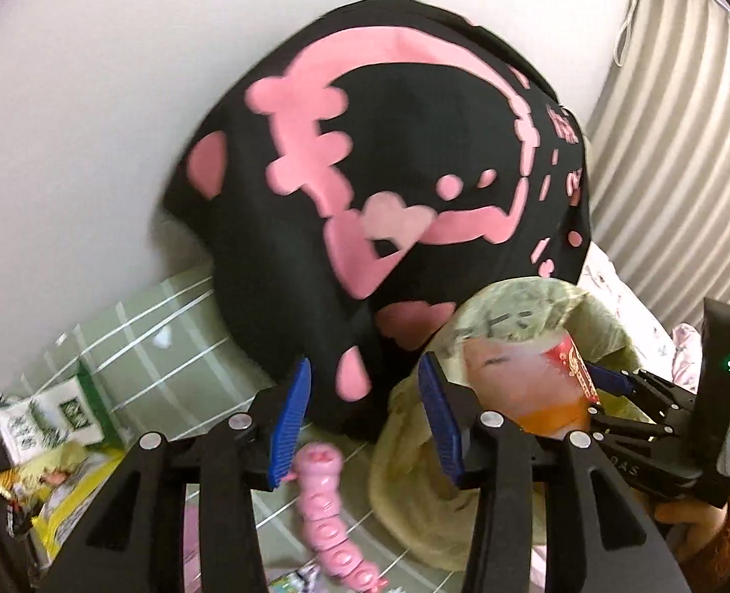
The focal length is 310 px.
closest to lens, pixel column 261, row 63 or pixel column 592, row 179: pixel column 261, row 63
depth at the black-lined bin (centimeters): not visible
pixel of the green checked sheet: column 165, row 350
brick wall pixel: no brick wall in view
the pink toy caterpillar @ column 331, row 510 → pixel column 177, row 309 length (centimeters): 19.6
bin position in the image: column 416, row 470
